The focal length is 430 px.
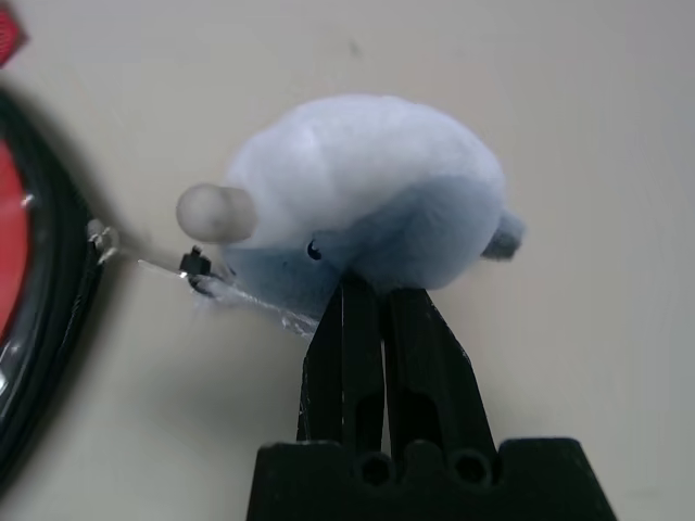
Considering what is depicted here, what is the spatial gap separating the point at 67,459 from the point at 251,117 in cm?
13.2

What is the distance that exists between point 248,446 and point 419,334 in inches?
3.14

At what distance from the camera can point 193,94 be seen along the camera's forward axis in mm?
164

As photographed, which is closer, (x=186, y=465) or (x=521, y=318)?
(x=186, y=465)

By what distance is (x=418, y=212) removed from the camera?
12.0cm

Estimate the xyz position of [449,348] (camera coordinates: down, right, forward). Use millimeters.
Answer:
(20, 24, 95)

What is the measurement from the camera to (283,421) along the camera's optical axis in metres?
0.15

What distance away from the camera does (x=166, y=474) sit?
13.1cm

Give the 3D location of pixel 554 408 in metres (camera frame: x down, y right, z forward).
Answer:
(0.064, 0.091, 0.182)

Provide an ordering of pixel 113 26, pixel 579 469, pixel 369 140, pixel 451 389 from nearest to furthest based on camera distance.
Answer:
pixel 579 469 → pixel 451 389 → pixel 369 140 → pixel 113 26

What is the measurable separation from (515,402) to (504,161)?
11.2 centimetres

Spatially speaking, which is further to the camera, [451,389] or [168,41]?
[168,41]

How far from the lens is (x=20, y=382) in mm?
120

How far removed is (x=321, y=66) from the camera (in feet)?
0.61

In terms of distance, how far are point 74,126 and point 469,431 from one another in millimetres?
157

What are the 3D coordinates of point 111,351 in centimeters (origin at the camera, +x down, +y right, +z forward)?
(2.9, -7.3, 13.5)

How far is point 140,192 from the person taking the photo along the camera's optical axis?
150 mm

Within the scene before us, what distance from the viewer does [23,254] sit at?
0.412 feet

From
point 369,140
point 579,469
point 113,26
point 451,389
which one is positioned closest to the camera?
point 579,469

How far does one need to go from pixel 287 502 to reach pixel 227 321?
9.9 centimetres

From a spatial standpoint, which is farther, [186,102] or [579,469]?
[186,102]

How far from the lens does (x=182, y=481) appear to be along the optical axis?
0.13 m

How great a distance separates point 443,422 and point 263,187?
8.0cm
